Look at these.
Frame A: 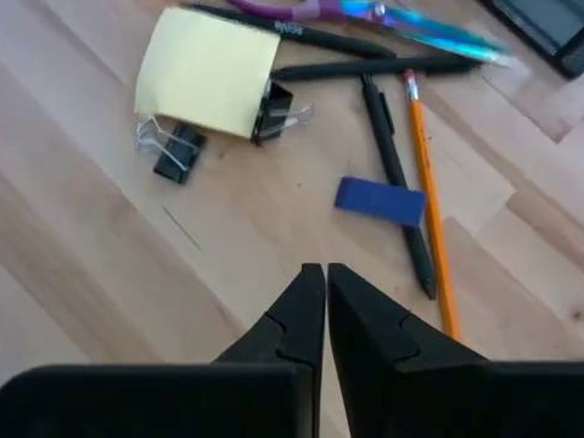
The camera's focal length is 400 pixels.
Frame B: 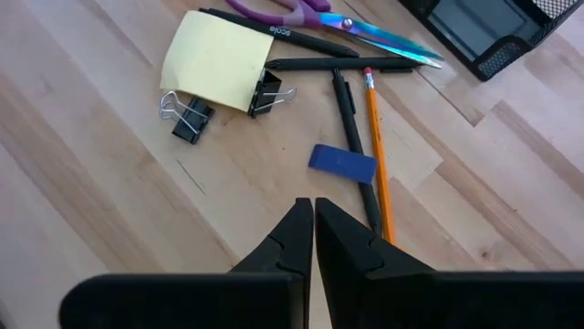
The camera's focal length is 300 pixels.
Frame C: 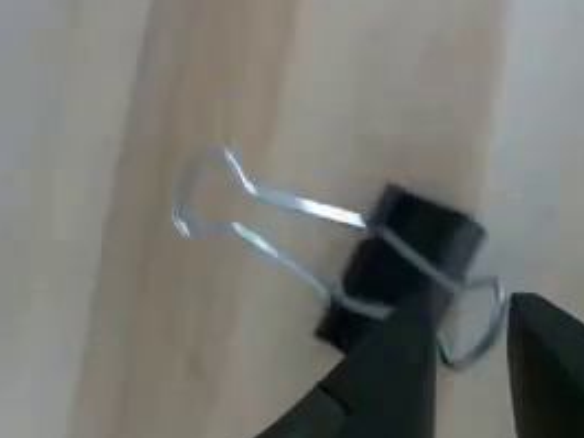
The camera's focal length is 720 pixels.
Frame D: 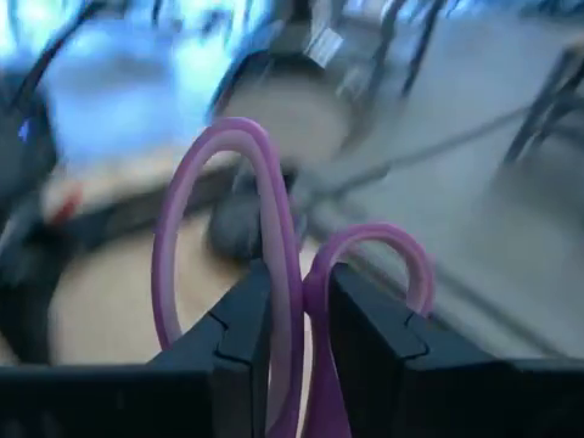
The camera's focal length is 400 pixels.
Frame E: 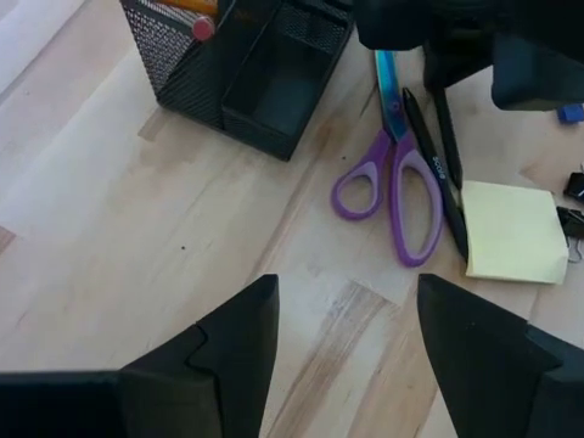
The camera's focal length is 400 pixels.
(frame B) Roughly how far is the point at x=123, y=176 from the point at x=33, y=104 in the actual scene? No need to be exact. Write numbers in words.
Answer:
Four inches
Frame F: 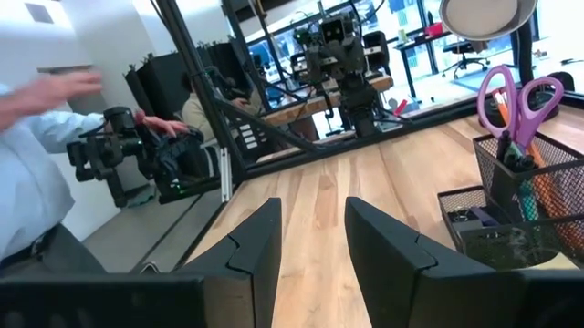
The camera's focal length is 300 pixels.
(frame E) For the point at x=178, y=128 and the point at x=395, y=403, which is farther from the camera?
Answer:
The point at x=178, y=128
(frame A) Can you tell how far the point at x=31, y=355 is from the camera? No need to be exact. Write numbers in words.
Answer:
Nine inches
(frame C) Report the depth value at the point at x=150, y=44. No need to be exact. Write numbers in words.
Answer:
Six inches
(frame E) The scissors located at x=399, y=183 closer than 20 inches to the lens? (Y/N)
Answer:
Y
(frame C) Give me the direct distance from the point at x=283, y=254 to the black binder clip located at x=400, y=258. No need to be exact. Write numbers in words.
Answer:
One inch
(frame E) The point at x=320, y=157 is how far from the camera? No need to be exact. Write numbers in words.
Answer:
Eleven inches
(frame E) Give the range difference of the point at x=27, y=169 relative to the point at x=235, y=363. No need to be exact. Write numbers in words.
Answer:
Eight inches
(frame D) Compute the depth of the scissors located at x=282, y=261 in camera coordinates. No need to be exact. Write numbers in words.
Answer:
Four inches
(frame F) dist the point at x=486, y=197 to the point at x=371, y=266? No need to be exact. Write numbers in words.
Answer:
Fourteen inches
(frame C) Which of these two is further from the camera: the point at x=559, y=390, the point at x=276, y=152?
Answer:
The point at x=276, y=152
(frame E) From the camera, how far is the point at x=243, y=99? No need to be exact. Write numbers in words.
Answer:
Eleven inches
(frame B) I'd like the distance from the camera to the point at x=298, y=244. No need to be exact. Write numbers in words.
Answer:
Three inches
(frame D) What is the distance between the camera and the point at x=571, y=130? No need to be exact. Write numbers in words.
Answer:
One hundred eleven inches
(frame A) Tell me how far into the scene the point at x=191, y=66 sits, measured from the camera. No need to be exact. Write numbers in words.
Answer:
Ten inches
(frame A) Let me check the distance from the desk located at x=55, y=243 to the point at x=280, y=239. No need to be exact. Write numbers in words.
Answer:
Five inches
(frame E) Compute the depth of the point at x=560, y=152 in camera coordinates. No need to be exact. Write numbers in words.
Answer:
Twelve inches
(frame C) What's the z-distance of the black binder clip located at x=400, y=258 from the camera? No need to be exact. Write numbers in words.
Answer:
Five inches
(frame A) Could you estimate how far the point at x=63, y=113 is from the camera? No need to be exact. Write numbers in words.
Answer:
Ten inches
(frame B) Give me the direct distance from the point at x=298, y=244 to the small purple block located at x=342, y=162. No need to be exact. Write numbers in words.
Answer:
Seven inches
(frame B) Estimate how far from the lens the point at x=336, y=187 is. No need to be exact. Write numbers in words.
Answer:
Nine inches
